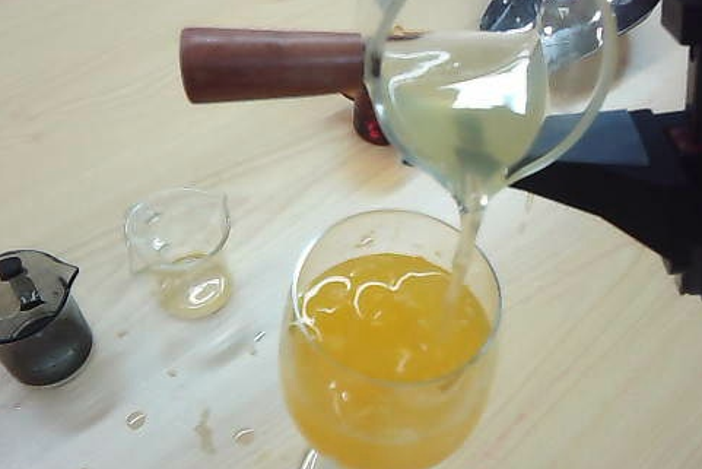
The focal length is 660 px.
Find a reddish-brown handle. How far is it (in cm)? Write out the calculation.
Position in the image: (228, 63)
Edge pixels: (181, 65), (362, 65)
Size in pixels = 362 - 181 = 181 px
Physical size ≈ 4.4 cm
Distance from the camera = focal length × physical size / size in pixels = 660 × 4.4 / 181 = 16.0 cm
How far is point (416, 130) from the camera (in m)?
0.17
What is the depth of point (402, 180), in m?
0.50
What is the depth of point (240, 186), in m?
0.49
